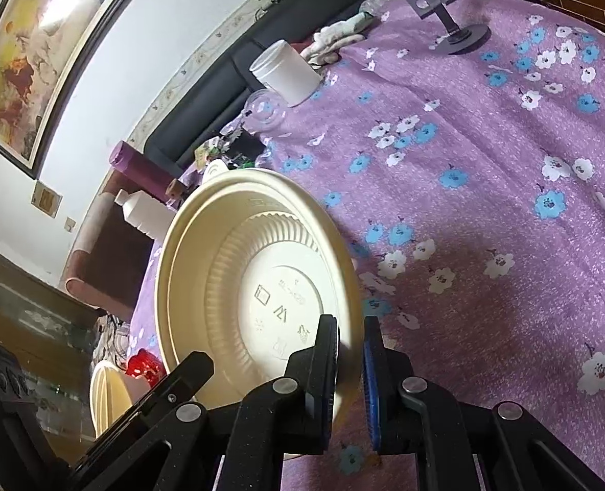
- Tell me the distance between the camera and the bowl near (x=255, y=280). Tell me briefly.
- Depth: 7.7 inches.
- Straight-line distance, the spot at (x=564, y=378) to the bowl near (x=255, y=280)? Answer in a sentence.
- The distance is about 7.6 inches.
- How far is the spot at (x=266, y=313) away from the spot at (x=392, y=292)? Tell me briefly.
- 3.8 inches or so.
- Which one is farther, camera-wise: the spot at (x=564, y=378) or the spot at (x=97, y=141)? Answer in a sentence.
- The spot at (x=97, y=141) is more distant.
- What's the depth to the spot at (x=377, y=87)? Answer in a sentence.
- That's 14.4 inches.
